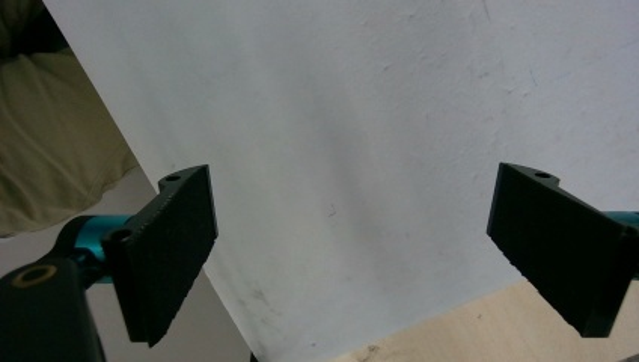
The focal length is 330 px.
Determine whether point (169, 225) or point (487, 56) is closer to the camera.

Point (169, 225), it seems.

What's the straight distance from point (535, 156) over to point (312, 52)?

Approximately 0.157 m.

Distance between point (223, 124) and point (320, 101) please

The distance is about 0.062 m.

Can you measure point (169, 225) to point (487, 56)?

Straight line: 0.203 m.

Who's farther from the camera here, point (320, 101) or point (79, 186)?

Looks like point (79, 186).

What's the depth to point (312, 52)?

The camera is 0.198 m from point (312, 52).

